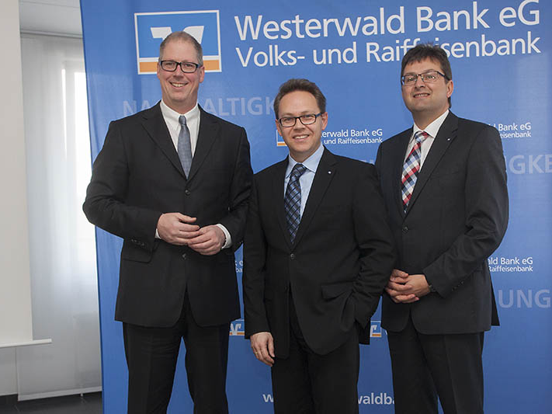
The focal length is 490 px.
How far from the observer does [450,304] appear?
1.81m

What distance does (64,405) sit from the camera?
12.8 feet

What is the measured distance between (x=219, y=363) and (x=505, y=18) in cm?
244

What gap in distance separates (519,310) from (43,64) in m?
3.93

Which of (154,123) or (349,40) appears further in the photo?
(349,40)

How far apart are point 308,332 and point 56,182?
3057 mm

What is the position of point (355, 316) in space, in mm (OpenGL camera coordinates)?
(286, -391, -1746)

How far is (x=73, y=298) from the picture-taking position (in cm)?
408

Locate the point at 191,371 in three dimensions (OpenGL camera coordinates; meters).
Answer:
(-0.34, -0.67, -1.98)

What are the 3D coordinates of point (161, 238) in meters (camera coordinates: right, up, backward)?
(-0.44, -0.12, -1.88)

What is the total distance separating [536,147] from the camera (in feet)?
9.26

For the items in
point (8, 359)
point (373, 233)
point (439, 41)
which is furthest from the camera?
point (8, 359)

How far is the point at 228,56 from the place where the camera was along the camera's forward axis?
9.55 ft

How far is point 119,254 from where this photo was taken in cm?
294

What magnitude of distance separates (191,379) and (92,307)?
2443mm

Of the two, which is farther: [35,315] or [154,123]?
[35,315]

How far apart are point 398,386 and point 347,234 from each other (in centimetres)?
67

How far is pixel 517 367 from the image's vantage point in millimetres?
2864

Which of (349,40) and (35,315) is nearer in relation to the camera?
(349,40)

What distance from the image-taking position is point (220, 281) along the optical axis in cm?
197

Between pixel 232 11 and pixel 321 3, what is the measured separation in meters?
0.52

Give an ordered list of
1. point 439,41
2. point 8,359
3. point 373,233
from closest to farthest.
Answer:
point 373,233 < point 439,41 < point 8,359

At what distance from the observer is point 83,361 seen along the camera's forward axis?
409 cm
